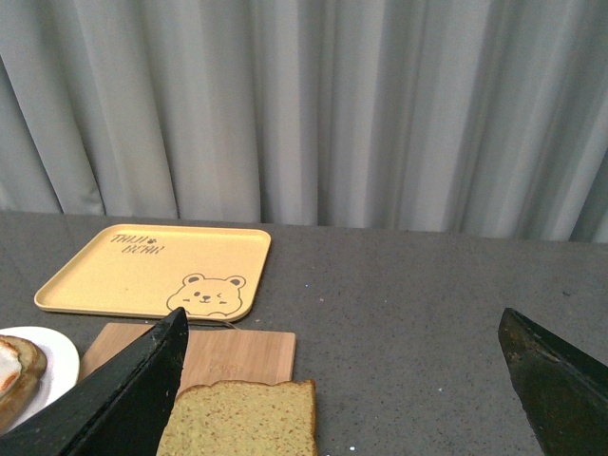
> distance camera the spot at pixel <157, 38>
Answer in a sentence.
I'd estimate 589 mm.
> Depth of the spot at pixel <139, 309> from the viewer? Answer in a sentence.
The depth is 516 mm.
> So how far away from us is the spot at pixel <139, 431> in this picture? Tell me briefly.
Close to 76 mm.
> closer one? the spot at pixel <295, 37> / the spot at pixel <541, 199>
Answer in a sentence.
It looks like the spot at pixel <295, 37> is nearer.
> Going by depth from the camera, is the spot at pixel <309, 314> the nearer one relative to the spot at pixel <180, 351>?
no
